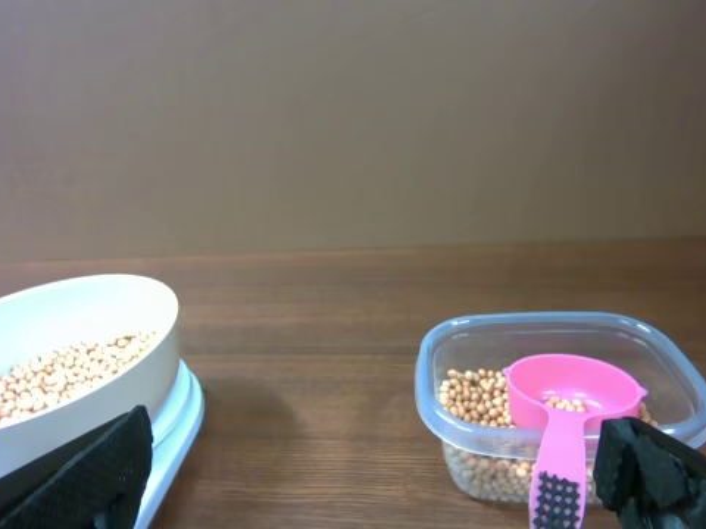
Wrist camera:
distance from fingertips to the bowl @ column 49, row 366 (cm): 35.2
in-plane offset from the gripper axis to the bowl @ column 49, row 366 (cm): left by 24.5; down by 14.1
